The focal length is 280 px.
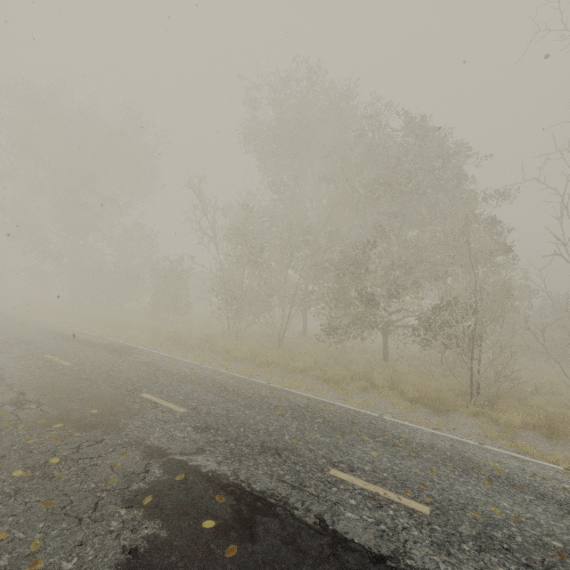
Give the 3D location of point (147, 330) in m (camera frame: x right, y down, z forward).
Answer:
(-8.34, 2.78, 17.27)

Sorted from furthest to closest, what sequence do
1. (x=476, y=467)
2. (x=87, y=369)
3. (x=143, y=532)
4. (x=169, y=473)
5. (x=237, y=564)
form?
1. (x=87, y=369)
2. (x=476, y=467)
3. (x=169, y=473)
4. (x=143, y=532)
5. (x=237, y=564)

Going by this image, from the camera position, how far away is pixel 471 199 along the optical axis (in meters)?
12.9

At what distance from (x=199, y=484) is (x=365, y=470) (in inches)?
109

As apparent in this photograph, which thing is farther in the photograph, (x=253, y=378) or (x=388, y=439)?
(x=253, y=378)

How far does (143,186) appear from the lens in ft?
90.4

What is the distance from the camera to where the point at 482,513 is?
13.8 feet

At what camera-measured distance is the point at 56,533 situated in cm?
319

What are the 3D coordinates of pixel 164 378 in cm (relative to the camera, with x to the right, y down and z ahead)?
(-363, 283, 857)

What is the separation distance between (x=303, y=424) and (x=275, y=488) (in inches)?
93.5

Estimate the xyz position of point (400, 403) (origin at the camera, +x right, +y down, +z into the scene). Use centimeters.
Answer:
(374, 385, 923)

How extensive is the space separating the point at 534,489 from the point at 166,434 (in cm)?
673

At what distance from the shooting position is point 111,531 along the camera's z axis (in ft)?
10.8

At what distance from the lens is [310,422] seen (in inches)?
264

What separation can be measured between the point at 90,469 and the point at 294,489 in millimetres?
3057

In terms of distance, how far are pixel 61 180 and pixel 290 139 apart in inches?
794

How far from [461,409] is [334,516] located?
8.35 meters

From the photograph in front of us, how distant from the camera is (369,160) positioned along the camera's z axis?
15.1 metres

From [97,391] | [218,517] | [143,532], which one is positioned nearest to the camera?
[143,532]

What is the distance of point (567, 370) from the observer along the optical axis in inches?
765

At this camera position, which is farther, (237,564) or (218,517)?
(218,517)

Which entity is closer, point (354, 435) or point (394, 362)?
point (354, 435)
